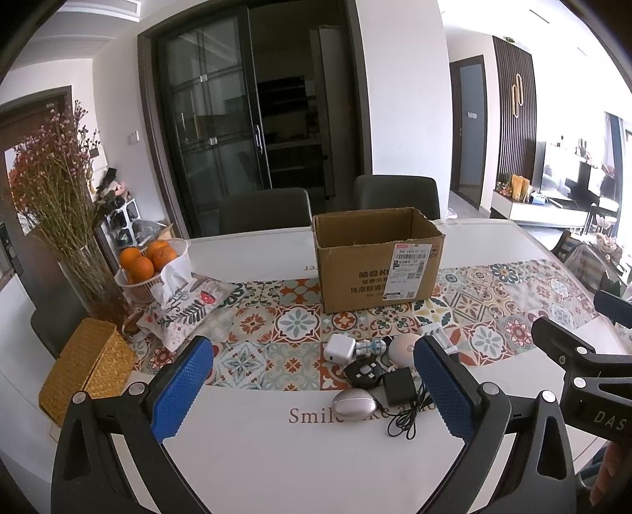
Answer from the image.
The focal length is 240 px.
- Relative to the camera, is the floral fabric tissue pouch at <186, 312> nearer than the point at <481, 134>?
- yes
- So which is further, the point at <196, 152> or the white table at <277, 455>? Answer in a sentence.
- The point at <196, 152> is deeper.
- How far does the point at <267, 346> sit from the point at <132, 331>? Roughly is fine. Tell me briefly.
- Looks like 33 centimetres.
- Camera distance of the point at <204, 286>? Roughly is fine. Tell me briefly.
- 51 centimetres, roughly.
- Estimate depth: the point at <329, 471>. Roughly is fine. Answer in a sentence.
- I'd estimate 24 centimetres.
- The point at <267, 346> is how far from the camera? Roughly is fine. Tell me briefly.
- Approximately 43 centimetres.
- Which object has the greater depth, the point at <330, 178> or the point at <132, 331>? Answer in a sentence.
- The point at <330, 178> is more distant.
